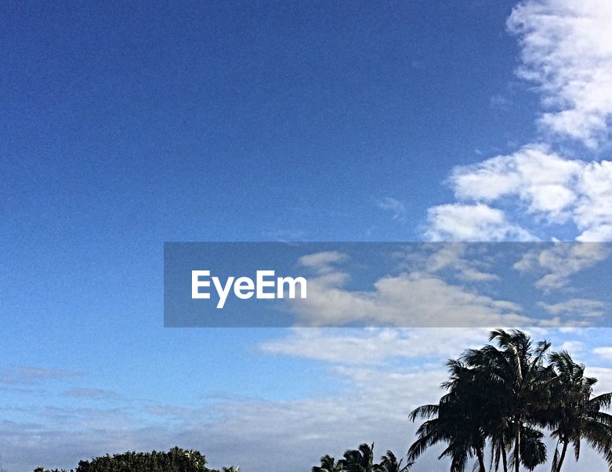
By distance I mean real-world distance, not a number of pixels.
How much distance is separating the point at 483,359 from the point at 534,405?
6.64 metres

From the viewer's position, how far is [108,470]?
6783 cm

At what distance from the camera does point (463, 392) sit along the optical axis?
225 feet

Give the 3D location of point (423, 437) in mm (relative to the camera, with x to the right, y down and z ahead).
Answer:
(11258, 19429, 71703)

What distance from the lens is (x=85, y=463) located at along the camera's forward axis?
68.9m

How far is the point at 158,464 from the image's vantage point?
6831 cm

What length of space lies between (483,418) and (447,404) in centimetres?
390

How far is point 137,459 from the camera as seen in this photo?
68.8 meters

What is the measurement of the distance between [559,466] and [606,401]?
7.34m

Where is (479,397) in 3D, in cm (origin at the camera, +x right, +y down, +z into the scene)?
(1560, 1455, 6734)

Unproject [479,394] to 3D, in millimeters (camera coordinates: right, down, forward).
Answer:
(15489, 14234, 66860)

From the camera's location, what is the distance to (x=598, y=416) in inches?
2570

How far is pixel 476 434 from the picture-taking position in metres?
68.8

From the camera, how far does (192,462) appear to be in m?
68.4

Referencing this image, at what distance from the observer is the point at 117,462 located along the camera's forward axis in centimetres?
6855
